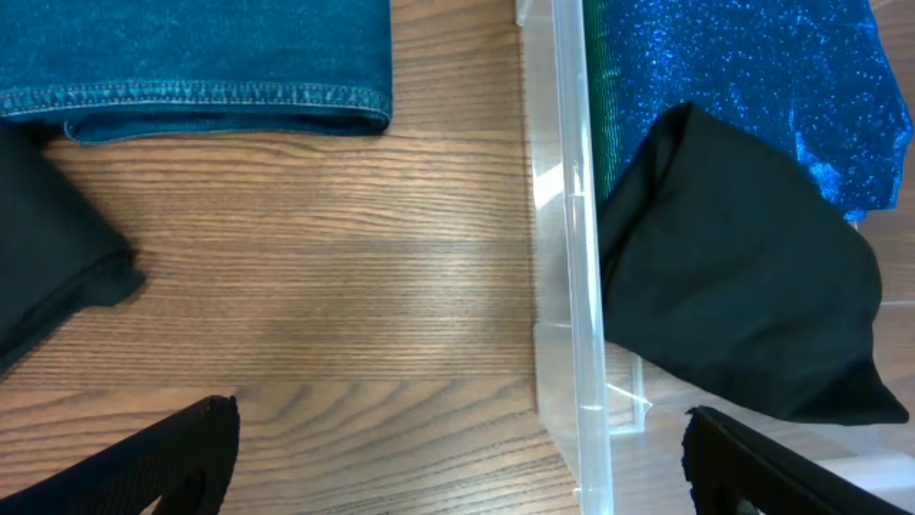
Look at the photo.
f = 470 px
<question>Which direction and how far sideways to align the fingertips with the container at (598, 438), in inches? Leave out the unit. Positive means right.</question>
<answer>2.1</answer>
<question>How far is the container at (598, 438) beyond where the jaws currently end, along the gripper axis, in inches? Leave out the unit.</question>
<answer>2.2</answer>
